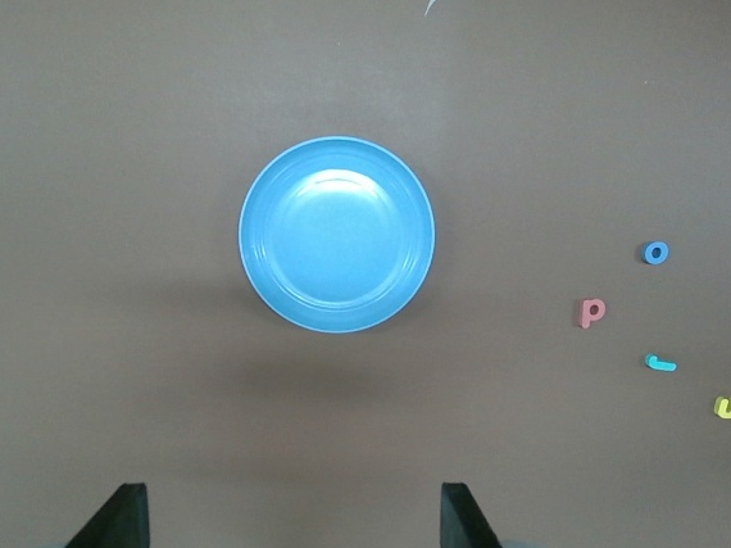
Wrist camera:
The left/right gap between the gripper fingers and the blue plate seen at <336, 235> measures two centimetres right.
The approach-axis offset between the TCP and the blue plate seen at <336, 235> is thirty-seven centimetres.
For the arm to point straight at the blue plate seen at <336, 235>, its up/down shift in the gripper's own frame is ten centimetres up.
